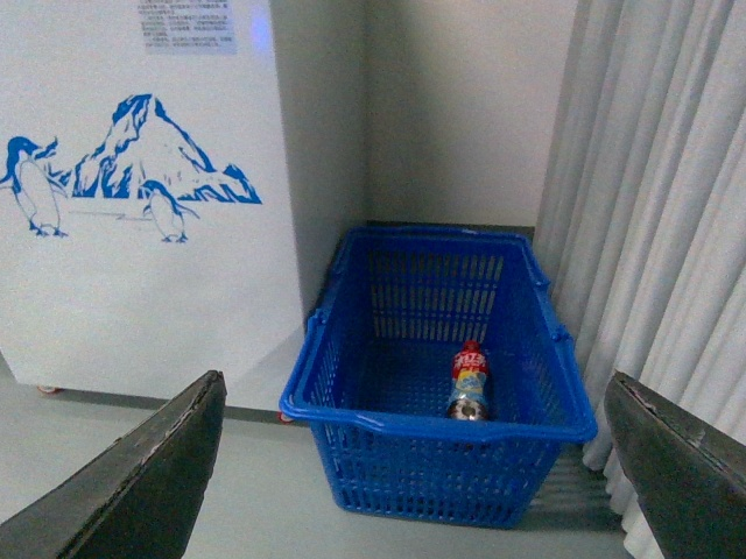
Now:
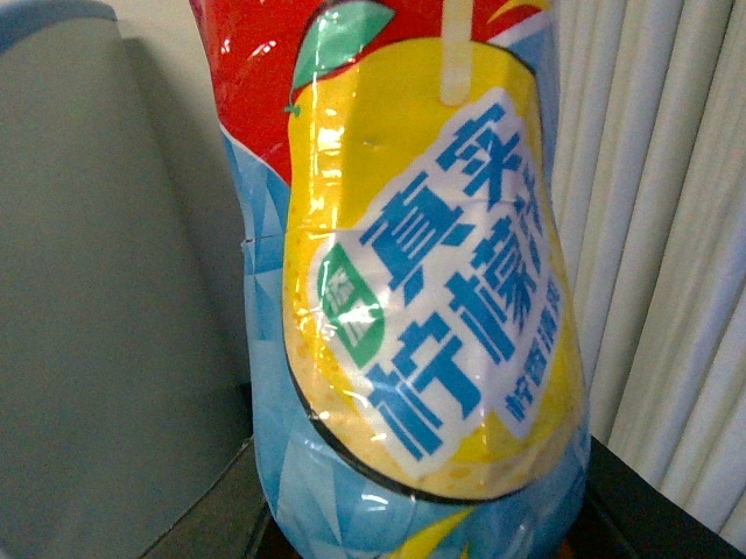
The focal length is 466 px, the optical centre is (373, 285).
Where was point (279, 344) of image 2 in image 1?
moved
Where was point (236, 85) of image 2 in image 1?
moved
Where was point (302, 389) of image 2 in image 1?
moved
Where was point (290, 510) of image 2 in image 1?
moved
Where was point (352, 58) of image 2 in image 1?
out of view
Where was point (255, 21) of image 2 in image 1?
moved
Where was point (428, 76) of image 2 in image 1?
out of view
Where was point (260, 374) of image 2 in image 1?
moved
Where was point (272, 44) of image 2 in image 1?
out of view
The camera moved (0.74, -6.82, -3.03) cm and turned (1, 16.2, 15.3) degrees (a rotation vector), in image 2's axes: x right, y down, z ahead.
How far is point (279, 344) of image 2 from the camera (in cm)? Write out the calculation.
Same point in image 1: it moved, so can't triangulate
Depth ≈ 6.4 cm
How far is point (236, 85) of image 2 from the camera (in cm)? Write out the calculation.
Same point in image 1: it moved, so can't triangulate
Depth ≈ 6.4 cm
